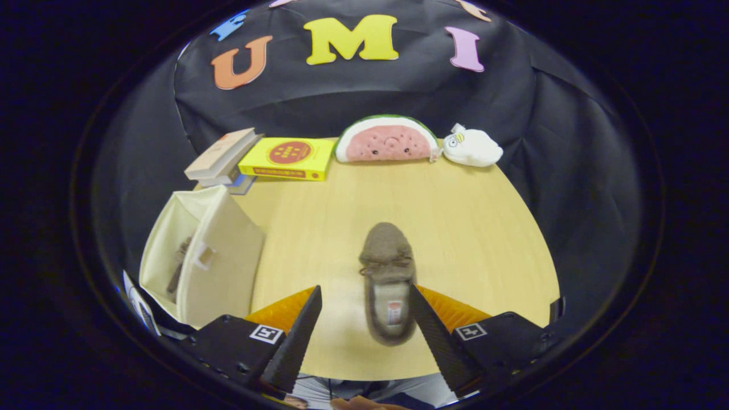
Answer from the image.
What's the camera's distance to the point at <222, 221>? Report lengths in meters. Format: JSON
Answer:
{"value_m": 0.215}
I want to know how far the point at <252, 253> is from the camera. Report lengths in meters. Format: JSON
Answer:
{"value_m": 0.286}
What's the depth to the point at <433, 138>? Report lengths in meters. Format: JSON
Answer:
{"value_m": 0.478}
